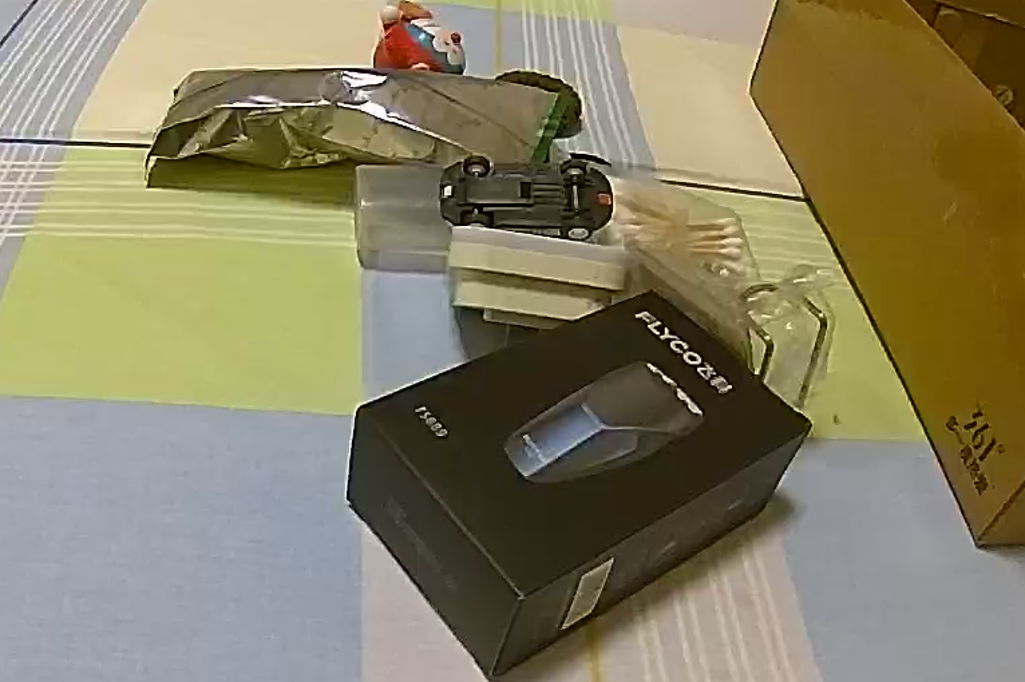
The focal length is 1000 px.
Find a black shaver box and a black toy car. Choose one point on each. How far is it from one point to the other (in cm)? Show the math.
Black shaver box: pixel (573, 486), depth ≈ 28.6 cm
Black toy car: pixel (526, 191), depth ≈ 36.9 cm
Offset in the image plane ≈ 11.2 cm
Depth offset = 36.9 − 28.6 = 8.3 cm
Distance = √(offset in the image plane² + depth offset²) = √(11.2² + 8.3²) = 13.9 cm
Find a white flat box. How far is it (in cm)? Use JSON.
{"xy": [539, 272], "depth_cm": 33.6}
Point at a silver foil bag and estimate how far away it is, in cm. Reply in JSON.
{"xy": [345, 125], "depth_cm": 39.1}
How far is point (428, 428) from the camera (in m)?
0.291
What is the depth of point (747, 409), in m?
0.320
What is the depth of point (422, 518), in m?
0.287
